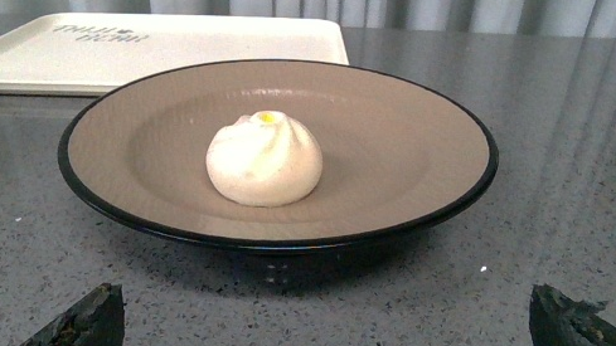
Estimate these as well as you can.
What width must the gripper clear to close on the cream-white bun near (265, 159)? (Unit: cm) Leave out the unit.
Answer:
5.7
